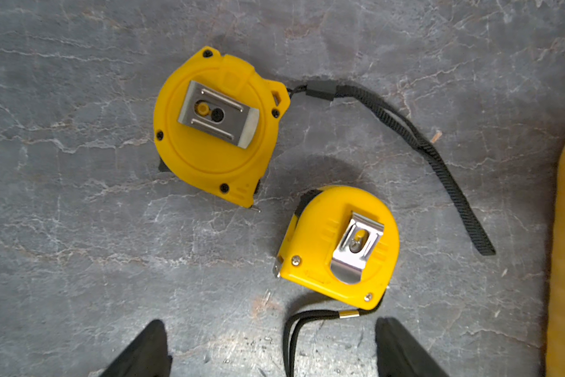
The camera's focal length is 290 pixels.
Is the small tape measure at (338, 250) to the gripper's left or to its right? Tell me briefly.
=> Right.
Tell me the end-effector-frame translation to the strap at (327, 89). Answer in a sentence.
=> Move 3.2 cm to the right, 5.3 cm up and 10.1 cm forward.
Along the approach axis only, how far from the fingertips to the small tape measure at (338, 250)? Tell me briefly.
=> Around 5.3 cm forward.
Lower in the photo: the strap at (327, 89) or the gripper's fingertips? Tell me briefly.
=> The gripper's fingertips are lower in the photo.
